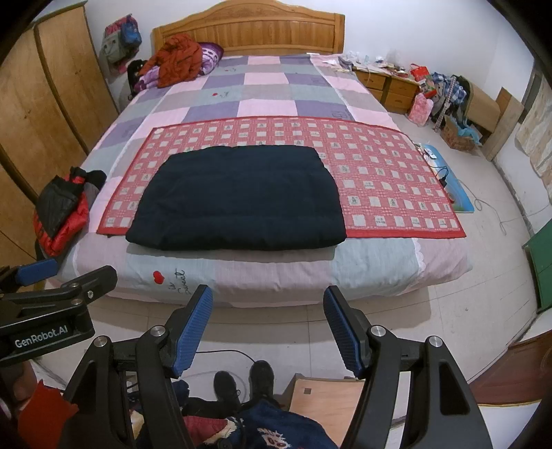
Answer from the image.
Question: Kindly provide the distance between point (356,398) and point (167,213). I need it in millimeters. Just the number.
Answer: 888

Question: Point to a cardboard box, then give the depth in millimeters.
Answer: (324,397), 537 millimetres

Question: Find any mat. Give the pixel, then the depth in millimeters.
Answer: (386,183), 742 millimetres

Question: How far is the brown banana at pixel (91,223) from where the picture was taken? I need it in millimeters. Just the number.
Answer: No brown banana in view

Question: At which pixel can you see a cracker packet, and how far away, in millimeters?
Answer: No cracker packet in view

